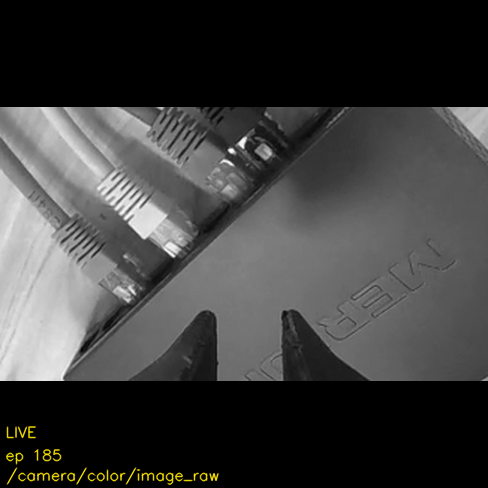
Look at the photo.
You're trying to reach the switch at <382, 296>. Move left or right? Confirmed: right.
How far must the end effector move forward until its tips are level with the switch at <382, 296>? It's 2.2 cm.
